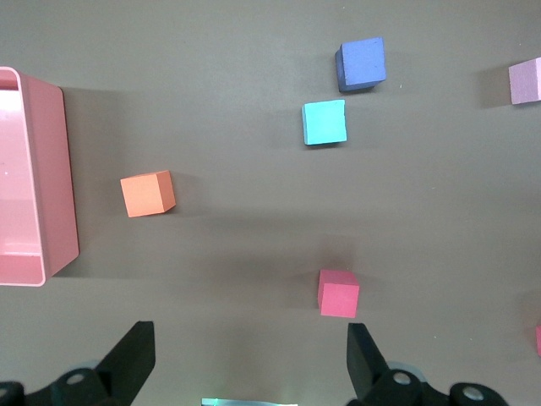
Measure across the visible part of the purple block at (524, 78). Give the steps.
Physical size ≈ 5.9 cm
Edge pixels: (524, 62), (524, 102)
Apparent size = 102 - 62 = 40 px
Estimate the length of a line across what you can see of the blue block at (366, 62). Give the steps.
Physical size ≈ 7.0 cm
Edge pixels: (336, 68), (384, 60)
Apparent size = √((384 - 336)² + (68 - 60)²) = 49 px
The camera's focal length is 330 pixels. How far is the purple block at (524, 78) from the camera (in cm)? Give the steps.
Depth = focal length · physical size / apparent size = 330 · 5.9 / 40 = 48.7 cm
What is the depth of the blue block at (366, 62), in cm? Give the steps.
Depth = focal length · physical size / apparent size = 330 · 7.0 / 49 = 47.1 cm
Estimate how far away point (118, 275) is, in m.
0.604
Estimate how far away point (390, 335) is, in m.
0.612
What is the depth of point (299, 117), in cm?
54.0
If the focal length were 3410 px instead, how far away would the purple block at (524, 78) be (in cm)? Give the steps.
Depth = focal length · physical size / apparent size = 3410 · 5.9 / 40 = 503.0 cm
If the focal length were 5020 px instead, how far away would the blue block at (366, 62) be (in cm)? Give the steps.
Depth = focal length · physical size / apparent size = 5020 · 7.0 / 49 = 717.1 cm
